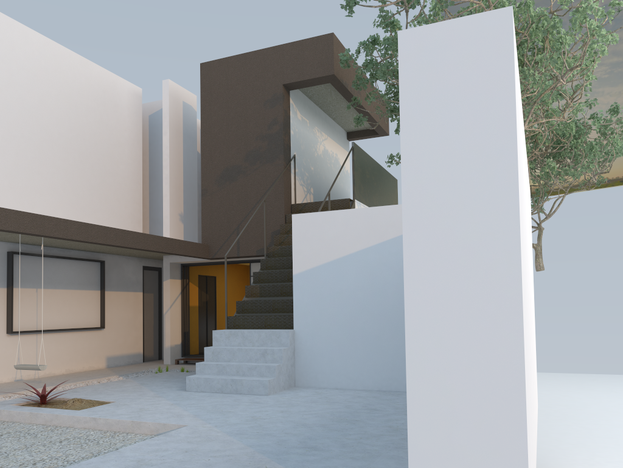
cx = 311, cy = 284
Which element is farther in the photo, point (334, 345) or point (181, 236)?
point (181, 236)

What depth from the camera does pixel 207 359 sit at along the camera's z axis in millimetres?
7079

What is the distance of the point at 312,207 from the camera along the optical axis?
31.4 feet

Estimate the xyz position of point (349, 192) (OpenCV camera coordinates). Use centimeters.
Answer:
(91, -221, 1284)

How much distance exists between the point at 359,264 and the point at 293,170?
152 inches

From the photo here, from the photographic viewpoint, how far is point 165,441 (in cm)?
415

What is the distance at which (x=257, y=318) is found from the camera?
7.42 metres

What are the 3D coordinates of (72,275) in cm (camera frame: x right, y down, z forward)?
(-426, -17, 955)

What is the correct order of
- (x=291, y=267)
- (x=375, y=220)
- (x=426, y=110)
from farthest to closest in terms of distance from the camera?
(x=291, y=267), (x=375, y=220), (x=426, y=110)

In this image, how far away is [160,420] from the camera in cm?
496

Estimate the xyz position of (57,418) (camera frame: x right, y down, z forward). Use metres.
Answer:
(-2.53, 1.33, 5.34)

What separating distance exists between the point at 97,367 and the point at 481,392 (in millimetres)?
9193

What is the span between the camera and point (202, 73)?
1029 centimetres

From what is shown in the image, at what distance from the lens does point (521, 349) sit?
7.13ft

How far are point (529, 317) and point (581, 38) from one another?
5.98 meters

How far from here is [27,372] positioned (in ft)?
28.5

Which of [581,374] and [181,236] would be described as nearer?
[181,236]

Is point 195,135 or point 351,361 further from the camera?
point 195,135

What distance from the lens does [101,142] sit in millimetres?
10327

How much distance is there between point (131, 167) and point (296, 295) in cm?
594

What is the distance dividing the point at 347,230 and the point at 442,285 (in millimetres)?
4510

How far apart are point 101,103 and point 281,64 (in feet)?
11.9

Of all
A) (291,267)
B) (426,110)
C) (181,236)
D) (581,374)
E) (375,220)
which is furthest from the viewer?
(581,374)
